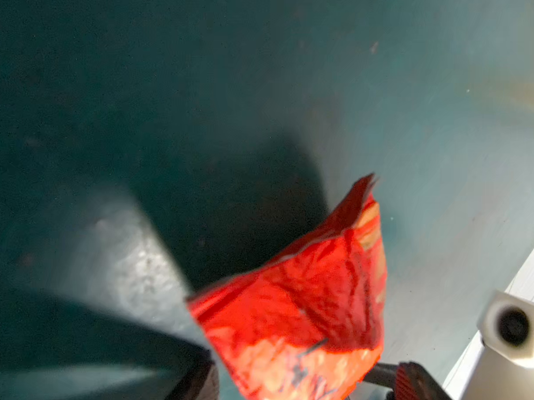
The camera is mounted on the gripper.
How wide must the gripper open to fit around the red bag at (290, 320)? 5.1 cm
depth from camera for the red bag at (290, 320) 7.9 cm
